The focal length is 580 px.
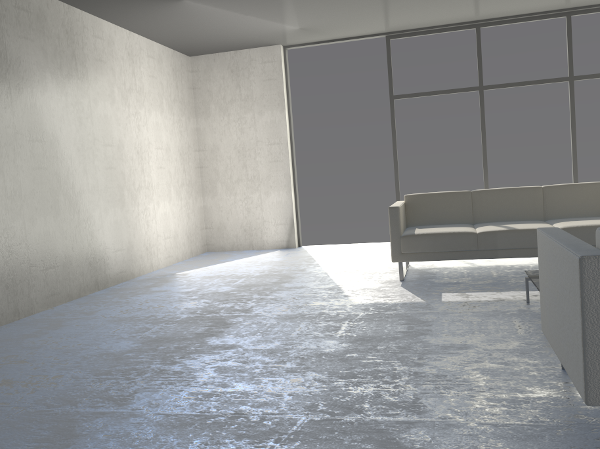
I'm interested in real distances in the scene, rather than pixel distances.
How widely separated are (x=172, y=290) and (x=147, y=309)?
73cm

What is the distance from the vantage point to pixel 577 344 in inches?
68.7

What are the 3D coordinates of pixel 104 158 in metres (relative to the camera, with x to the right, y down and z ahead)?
(-1.81, -0.61, 5.38)

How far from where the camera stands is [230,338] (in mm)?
3288

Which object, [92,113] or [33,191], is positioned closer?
[33,191]

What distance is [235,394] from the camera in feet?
7.94

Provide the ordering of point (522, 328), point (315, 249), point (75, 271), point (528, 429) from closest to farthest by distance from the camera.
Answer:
point (528, 429) → point (522, 328) → point (75, 271) → point (315, 249)

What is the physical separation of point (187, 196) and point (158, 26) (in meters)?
2.06

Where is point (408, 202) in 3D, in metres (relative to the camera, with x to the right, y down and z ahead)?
(0.95, -0.19, 5.10)

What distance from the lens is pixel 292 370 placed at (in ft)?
8.77

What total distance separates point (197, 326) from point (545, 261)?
2169 millimetres

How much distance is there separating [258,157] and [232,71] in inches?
44.0

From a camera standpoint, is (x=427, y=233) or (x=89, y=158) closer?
(x=427, y=233)

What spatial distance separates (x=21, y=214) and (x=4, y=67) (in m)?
1.08

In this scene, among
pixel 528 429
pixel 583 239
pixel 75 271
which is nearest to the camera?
pixel 528 429

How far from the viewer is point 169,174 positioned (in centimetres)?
662

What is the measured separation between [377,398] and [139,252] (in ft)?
13.6

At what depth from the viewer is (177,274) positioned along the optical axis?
5.79m

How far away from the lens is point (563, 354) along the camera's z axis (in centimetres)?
198

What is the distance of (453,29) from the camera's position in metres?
6.70

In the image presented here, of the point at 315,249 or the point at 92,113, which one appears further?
the point at 315,249

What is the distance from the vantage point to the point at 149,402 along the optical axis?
2397mm

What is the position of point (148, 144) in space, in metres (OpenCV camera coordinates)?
(-1.62, -0.85, 6.18)
